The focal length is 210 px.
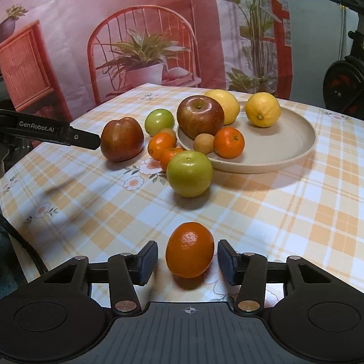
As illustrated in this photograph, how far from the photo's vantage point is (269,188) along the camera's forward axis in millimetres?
209

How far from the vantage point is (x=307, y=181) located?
0.673ft

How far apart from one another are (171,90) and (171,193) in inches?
16.36

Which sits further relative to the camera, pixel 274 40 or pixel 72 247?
pixel 274 40

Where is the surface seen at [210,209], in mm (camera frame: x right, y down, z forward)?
(28, 27, 202)

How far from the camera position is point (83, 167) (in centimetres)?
31.2

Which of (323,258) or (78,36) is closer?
(323,258)

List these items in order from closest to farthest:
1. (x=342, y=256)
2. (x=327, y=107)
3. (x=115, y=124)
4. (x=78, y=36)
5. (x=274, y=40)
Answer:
(x=342, y=256), (x=115, y=124), (x=78, y=36), (x=274, y=40), (x=327, y=107)

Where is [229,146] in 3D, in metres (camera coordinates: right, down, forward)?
(0.054, -0.041, 0.234)

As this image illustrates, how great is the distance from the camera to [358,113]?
839mm

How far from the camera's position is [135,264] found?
96 millimetres

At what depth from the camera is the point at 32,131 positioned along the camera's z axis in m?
0.142

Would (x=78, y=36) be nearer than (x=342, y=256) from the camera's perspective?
No

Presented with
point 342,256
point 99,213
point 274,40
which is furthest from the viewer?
point 274,40

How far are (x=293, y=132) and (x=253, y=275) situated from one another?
0.874 ft

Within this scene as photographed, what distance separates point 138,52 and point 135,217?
26.37 inches

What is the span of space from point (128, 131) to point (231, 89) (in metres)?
0.718

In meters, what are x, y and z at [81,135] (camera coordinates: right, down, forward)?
(-0.112, -0.053, 0.211)

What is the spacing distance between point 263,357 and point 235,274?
2.28 inches

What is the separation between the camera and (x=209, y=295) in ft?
0.448

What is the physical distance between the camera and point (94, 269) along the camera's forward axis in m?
0.079

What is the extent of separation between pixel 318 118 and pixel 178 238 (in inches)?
14.22

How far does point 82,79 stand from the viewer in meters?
0.628
